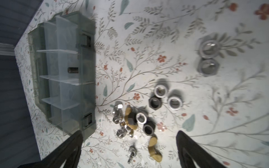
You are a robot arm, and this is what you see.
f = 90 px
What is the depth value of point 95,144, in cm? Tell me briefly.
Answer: The depth of point 95,144 is 29.7 centimeters.
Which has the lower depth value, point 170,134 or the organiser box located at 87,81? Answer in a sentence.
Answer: Of point 170,134 and the organiser box located at 87,81, the lower depth value goes to point 170,134.
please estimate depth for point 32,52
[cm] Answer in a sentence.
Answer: In this image, the depth of point 32,52 is roughly 42.2 centimeters.
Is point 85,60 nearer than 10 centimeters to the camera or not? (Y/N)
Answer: N
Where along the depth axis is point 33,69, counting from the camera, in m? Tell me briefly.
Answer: The distance from the camera to point 33,69 is 0.434 meters.
